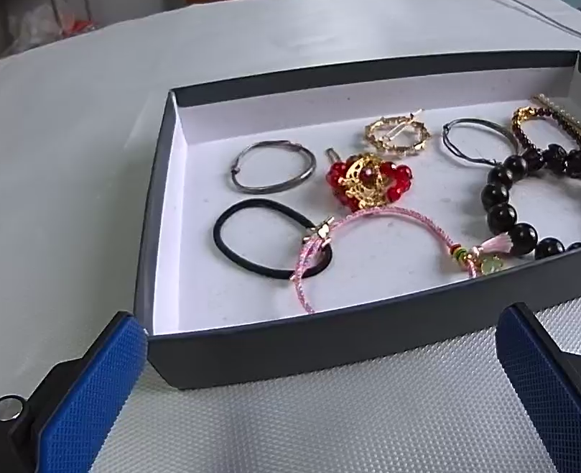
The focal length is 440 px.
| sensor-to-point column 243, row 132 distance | 27.1 centimetres |
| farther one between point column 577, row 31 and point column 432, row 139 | point column 577, row 31 |
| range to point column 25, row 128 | 32.3 centimetres |
